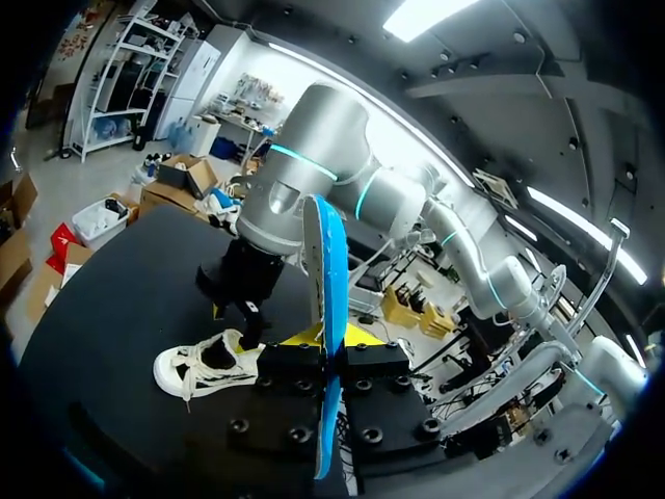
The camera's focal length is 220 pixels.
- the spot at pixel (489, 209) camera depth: 533.7 centimetres
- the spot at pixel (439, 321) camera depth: 243.3 centimetres
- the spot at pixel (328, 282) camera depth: 9.3 centimetres
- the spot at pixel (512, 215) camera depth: 447.5 centimetres
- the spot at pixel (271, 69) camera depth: 344.1 centimetres
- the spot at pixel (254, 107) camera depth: 383.1 centimetres
